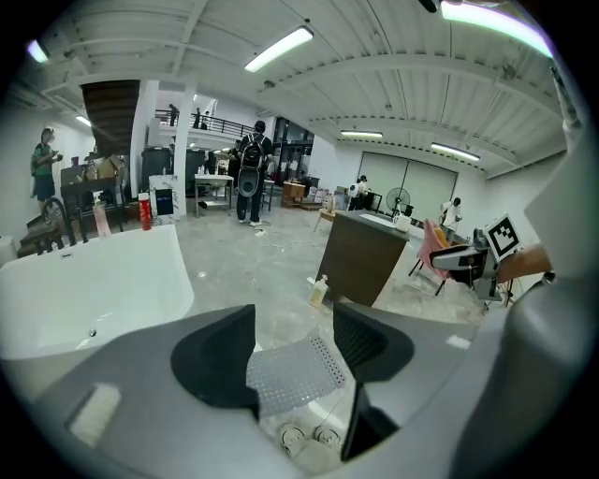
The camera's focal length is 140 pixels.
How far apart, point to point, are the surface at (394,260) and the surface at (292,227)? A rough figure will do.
Around 2.2 m

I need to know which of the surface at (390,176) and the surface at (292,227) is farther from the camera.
The surface at (390,176)

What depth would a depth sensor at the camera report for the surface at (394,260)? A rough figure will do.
Around 0.7 m

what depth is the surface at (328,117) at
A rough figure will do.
Around 3.2 m

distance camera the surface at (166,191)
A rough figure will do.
Around 1.7 m

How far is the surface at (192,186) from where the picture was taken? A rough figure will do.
Around 2.6 m

